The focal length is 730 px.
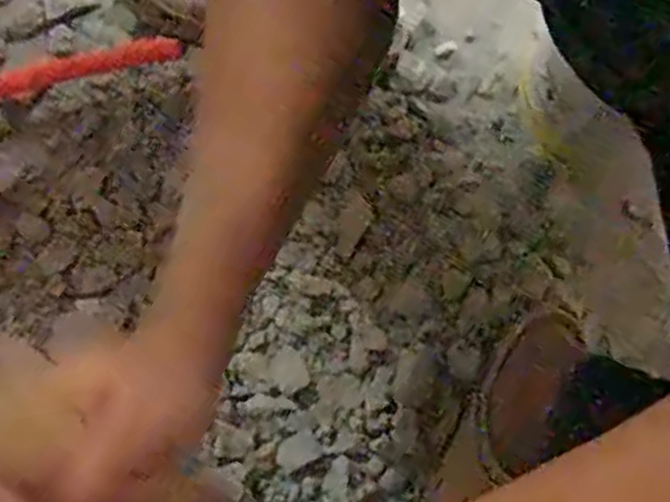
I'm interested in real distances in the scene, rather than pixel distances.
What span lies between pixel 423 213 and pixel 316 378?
185 millimetres

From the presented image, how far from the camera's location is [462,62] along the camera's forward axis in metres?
0.775

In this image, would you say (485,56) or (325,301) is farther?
(485,56)

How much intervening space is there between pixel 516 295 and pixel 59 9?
52.9 centimetres

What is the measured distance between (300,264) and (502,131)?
24.1 centimetres

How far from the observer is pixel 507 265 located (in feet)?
2.233

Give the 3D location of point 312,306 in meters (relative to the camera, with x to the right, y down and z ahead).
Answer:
(-0.020, 0.050, 0.645)

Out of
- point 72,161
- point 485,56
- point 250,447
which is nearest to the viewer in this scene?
point 250,447

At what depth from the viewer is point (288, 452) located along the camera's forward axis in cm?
61.5

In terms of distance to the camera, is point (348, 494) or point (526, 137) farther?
point (526, 137)

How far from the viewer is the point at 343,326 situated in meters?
0.646

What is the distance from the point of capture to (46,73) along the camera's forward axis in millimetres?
712

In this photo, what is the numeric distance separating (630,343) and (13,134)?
0.620 meters

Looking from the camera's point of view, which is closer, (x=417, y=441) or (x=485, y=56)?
(x=417, y=441)

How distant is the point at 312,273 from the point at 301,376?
0.091 m

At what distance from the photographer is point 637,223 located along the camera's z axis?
0.720 metres

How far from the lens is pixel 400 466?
0.622 metres

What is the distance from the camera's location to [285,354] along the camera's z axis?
2.068ft

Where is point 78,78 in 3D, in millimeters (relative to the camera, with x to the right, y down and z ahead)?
(-251, -168, 710)

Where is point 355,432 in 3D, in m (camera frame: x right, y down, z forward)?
(0.018, 0.156, 0.623)

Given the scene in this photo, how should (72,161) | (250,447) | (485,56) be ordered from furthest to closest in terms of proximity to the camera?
(485,56) > (72,161) > (250,447)

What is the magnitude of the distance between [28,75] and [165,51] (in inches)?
5.48

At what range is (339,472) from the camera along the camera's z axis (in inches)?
24.35
